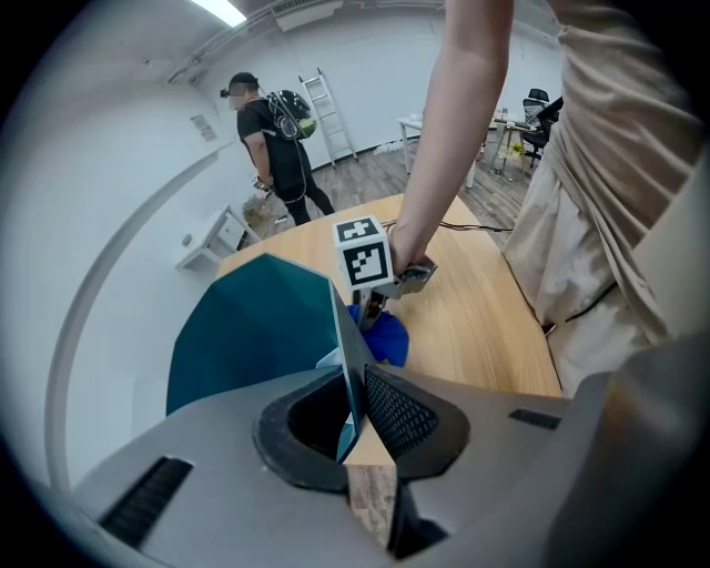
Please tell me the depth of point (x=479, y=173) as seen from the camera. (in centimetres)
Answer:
About 177.3 centimetres
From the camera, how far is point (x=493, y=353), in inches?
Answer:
About 11.2 inches
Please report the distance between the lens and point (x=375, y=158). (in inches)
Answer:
About 114.6 inches
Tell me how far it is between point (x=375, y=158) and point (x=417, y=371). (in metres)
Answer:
About 3.785 metres
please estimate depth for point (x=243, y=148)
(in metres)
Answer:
About 2.566 metres
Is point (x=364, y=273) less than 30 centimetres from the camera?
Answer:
Yes
